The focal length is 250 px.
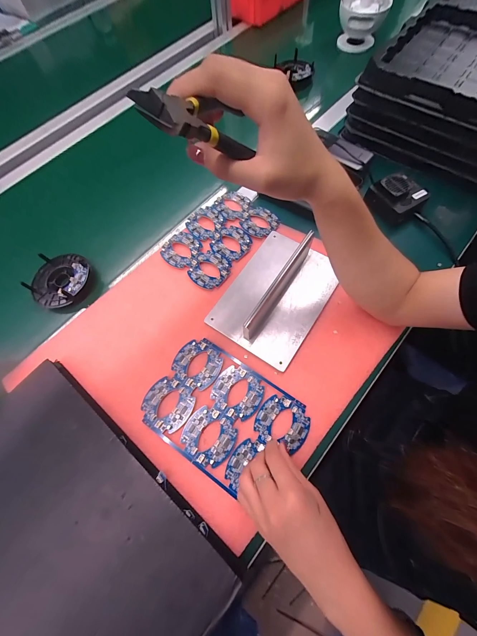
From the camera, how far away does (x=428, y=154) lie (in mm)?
451

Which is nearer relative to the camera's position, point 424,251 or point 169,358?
point 169,358

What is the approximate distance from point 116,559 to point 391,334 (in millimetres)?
442

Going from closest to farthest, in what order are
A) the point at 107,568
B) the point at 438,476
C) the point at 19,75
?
the point at 438,476 < the point at 107,568 < the point at 19,75

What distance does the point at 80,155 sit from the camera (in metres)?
0.61

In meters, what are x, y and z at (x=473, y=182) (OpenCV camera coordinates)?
(0.411, -0.237, 0.438)

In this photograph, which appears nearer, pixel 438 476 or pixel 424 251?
pixel 438 476

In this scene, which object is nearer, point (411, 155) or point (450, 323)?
point (450, 323)

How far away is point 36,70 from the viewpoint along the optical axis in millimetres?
912

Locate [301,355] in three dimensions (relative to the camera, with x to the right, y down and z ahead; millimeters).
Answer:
(91, 54, 362)

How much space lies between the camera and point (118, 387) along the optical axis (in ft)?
1.17

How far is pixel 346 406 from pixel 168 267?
1.127 ft

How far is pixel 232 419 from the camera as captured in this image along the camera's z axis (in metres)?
0.33

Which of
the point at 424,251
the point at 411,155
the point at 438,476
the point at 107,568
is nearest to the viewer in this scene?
the point at 438,476

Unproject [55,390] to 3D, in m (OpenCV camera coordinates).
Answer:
(-0.247, 0.097, 0.338)

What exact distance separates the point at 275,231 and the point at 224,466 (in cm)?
36.4

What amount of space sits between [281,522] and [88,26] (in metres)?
1.45

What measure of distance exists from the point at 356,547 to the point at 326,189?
504 millimetres

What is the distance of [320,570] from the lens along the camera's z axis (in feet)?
0.74

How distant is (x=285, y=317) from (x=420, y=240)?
283 mm

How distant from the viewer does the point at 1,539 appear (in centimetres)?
29.3

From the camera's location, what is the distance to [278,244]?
0.42m

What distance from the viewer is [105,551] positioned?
0.925 ft
